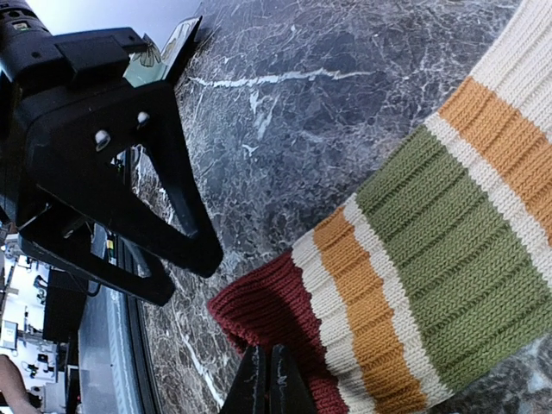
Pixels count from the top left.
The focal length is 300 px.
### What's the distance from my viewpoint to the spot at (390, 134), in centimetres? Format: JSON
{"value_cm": 9.5}

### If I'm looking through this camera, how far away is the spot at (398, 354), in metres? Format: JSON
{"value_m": 0.066}

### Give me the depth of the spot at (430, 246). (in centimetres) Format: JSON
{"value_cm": 7.0}

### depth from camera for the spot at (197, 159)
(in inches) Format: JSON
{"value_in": 8.9}

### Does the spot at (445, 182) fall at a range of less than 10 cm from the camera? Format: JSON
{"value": true}

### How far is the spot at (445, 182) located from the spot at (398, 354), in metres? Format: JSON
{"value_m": 0.048}

